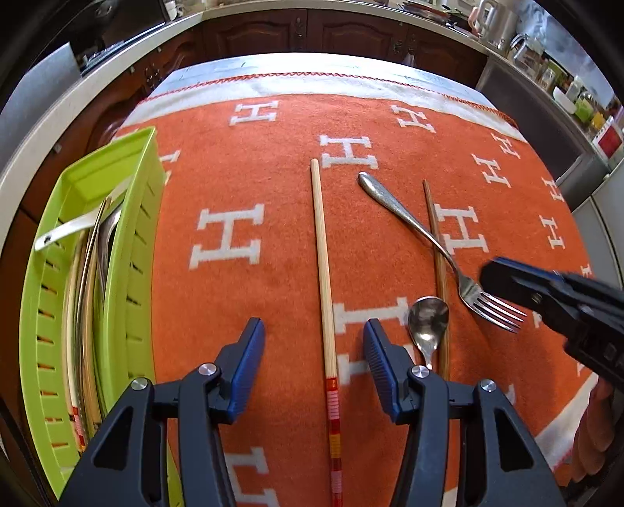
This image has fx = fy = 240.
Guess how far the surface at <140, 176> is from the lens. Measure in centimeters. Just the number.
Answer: 11.6
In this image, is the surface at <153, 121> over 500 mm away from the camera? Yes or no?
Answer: No.
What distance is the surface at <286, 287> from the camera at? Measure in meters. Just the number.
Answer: 0.136
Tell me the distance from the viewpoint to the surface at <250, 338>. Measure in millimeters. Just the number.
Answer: 100
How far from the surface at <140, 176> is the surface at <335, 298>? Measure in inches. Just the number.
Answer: 5.7
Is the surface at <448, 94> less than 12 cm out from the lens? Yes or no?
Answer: No.
